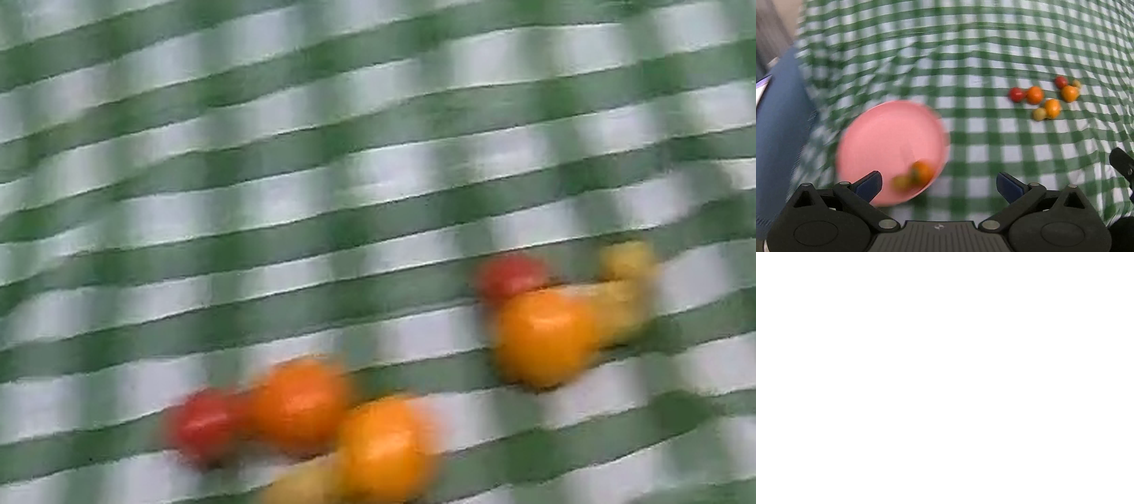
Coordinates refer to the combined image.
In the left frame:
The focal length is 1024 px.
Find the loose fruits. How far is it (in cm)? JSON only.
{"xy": [376, 451], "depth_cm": 36.7}
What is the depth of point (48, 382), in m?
0.475
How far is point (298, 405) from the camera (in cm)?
39.9
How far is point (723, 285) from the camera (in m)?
0.433
